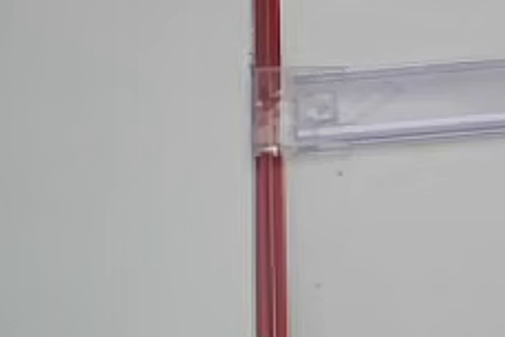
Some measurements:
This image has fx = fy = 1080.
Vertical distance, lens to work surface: 328 mm
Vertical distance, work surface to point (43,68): 0 mm
